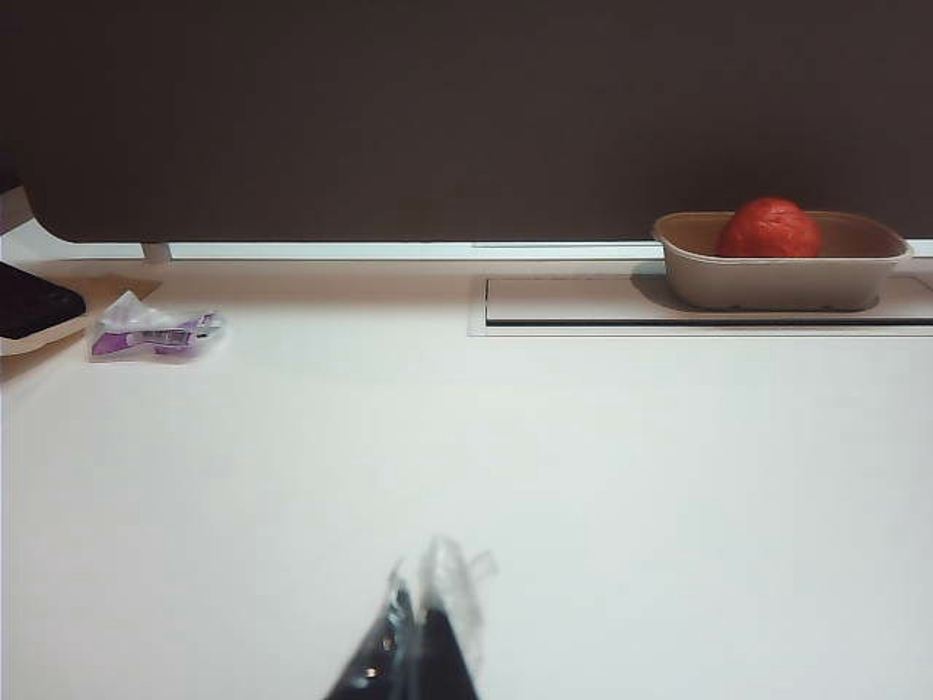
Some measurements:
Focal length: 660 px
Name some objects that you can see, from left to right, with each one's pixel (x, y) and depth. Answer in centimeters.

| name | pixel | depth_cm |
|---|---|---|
| black device | [29, 304] | 52.7 |
| red tomato | [764, 226] | 50.4 |
| beige bowl | [857, 253] | 55.5 |

